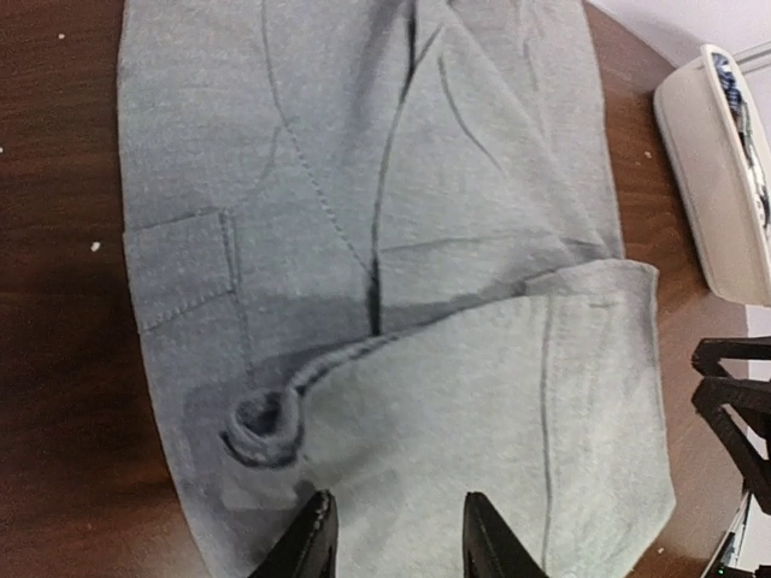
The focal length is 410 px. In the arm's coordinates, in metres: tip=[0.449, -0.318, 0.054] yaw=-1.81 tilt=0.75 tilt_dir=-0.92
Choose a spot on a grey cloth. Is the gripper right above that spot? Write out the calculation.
Grey cloth: pixel (365, 181)
Where the gripper would land: (354, 482)
Error right in the picture ≈ 0.001 m
Error up in the picture ≈ 0.096 m
Picture right, in the arm's axes = (cos(yaw), sin(yaw)) = (cos(-1.81), sin(-1.81)) = (-0.237, -0.972)
Picture up, in the arm's axes = (-sin(yaw), cos(yaw)) = (0.972, -0.237)
Move = error right × picture right + error up × picture up = 0.001 × (-0.237, -0.972) + 0.096 × (0.972, -0.237) = (0.093, -0.024) m
Target = tip + move = (0.449, -0.318) + (0.093, -0.024) = (0.542, -0.342) m
Length of the move = √(0.093² + (-0.024)²) = 0.096 m
Lined up (within 0.02 m)? 0.096 ≥ 0.02, so no
